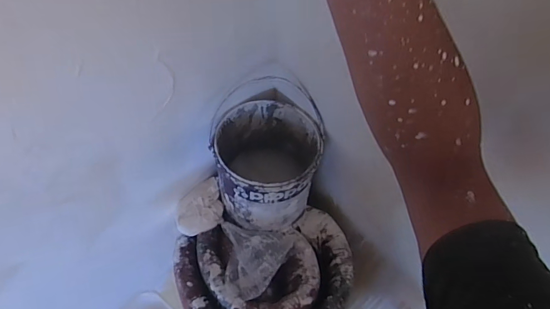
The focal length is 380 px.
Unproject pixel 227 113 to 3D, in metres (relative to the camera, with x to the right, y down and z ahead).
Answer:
(-0.081, -0.071, 0.660)

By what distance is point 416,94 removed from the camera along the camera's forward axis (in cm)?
27.5

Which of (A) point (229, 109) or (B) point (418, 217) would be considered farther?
(A) point (229, 109)

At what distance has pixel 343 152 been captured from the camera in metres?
0.66

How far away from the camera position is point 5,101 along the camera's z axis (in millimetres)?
403

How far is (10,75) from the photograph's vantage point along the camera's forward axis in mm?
391

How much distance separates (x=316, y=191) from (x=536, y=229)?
0.42m

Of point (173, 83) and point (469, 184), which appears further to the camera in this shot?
point (173, 83)

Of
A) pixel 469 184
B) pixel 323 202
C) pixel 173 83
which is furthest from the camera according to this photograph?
pixel 323 202

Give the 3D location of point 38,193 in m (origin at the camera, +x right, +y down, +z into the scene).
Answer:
(-0.323, 0.053, 0.524)

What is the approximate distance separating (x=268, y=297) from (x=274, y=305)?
0.168ft

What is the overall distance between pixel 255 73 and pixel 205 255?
0.34 meters

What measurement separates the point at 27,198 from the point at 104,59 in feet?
0.75

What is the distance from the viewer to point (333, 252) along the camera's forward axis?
73.4 cm

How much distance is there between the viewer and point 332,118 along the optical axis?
0.63 meters

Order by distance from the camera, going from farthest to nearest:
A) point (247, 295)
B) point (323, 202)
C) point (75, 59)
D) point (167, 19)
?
point (323, 202) > point (247, 295) > point (167, 19) > point (75, 59)

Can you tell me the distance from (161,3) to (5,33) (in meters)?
0.17

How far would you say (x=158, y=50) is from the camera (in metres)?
0.49

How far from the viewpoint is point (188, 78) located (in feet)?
1.85

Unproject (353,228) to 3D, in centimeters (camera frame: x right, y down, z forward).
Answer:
(16.2, 15.3, 79.1)

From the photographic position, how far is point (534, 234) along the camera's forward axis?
0.45 metres

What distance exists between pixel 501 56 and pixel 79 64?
438 millimetres
